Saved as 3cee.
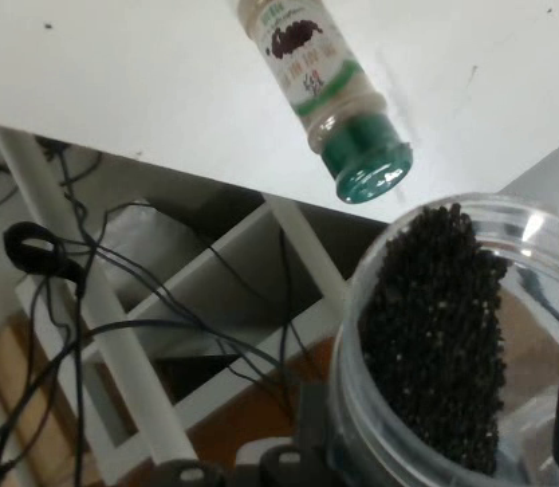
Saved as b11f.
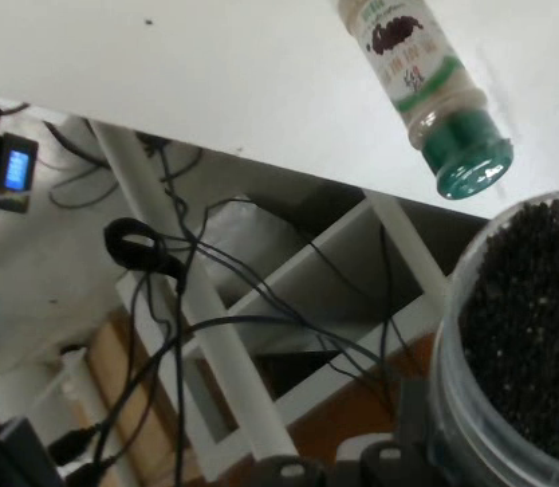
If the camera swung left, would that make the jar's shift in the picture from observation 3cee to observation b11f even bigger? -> yes
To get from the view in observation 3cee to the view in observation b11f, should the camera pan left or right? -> left
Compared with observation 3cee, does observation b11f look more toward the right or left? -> left
